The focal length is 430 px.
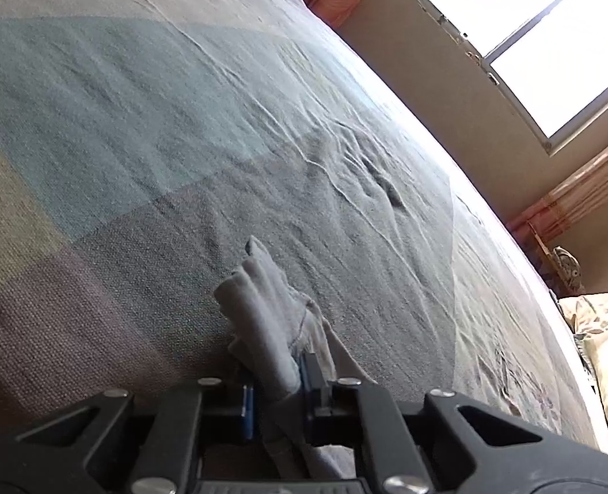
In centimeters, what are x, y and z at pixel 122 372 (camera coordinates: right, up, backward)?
(-6.7, -4.6, -14.4)

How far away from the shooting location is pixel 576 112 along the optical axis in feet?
7.469

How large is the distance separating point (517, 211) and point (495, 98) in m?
0.720

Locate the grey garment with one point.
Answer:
(268, 328)

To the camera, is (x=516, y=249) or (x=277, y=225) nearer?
(x=277, y=225)

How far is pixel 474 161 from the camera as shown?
8.147 ft

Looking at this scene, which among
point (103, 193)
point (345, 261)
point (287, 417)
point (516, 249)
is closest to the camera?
point (287, 417)

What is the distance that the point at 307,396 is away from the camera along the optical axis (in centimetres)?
11.2

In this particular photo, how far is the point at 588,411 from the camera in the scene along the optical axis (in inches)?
32.27

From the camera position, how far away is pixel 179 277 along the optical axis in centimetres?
19.6

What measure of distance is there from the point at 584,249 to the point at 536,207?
1.619ft

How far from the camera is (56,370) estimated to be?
0.411ft

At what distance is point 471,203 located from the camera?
1.049 m

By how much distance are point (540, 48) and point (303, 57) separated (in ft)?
7.750

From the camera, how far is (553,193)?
2.315 metres

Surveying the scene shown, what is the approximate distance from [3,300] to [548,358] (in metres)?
0.851

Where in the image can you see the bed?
[66, 115]

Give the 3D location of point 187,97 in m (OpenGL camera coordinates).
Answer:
(-0.086, 0.112, -0.298)

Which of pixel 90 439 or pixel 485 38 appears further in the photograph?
pixel 485 38
